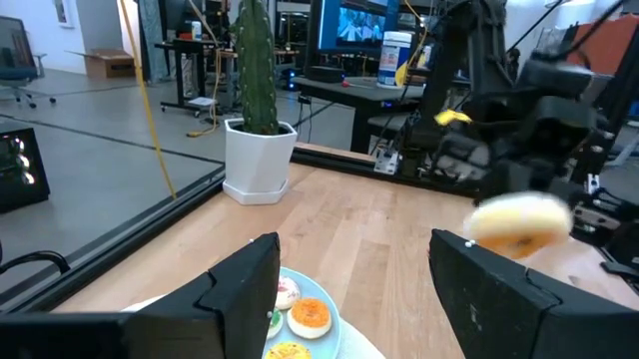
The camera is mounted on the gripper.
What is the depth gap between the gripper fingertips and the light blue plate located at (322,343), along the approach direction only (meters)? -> Around 0.169 m forward.
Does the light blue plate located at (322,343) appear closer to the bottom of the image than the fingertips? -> Yes.
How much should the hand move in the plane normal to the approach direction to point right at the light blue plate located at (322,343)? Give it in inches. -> It's 0.4 in to the left and 8.8 in down in the gripper's frame.
